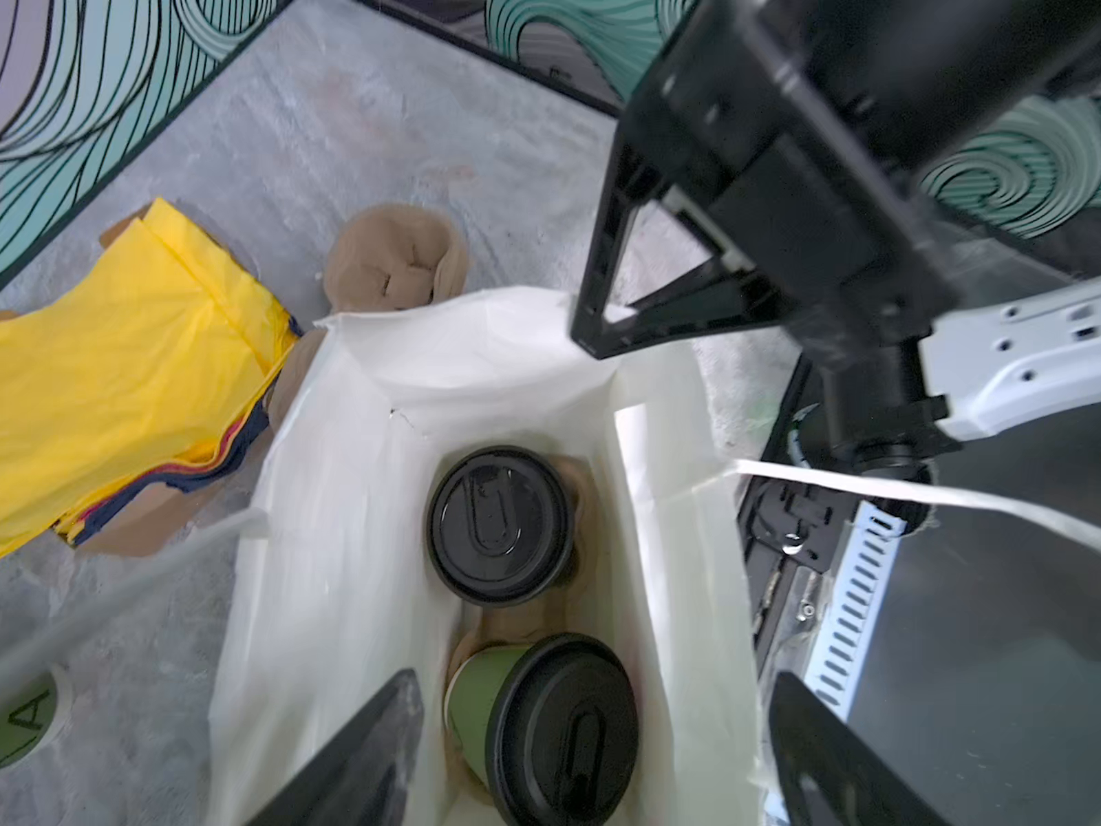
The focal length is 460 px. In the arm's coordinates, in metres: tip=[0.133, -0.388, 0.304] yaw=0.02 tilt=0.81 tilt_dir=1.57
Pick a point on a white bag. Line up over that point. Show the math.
White bag: pixel (343, 500)
Spot straight below the gripper: (586, 620)
Error right in the image ≈ -0.093 m
Error up in the image ≈ 0.049 m
Image right, in the arm's axes = (cos(yaw), sin(yaw)) = (cos(0.02), sin(0.02)) = (1.000, 0.020)
Image up, in the arm's axes = (-sin(yaw), cos(yaw)) = (-0.020, 1.000)
Move = error right × image right + error up × image up = -0.093 × (1.000, 0.020) + 0.049 × (-0.020, 1.000) = (-0.094, 0.047) m
Target = tip + move = (0.133, -0.388) + (-0.094, 0.047) = (0.039, -0.341) m
Length of the move = √((-0.094)² + 0.047²) = 0.105 m
Lined up before the move (within 0.02 m)? 0.105 ≥ 0.02, so no
